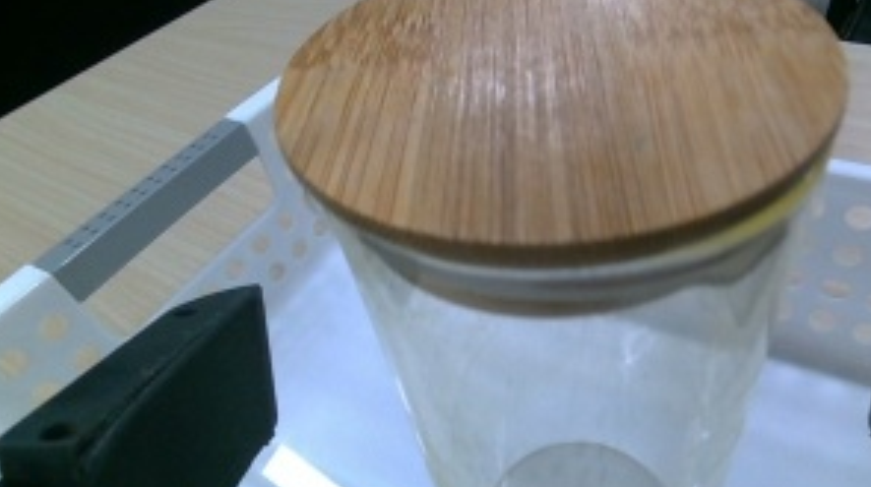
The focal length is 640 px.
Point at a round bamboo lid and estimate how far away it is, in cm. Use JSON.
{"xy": [562, 104], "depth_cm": 6.9}
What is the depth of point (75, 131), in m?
0.386
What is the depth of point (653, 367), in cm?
7.4
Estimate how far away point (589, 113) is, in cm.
6.8
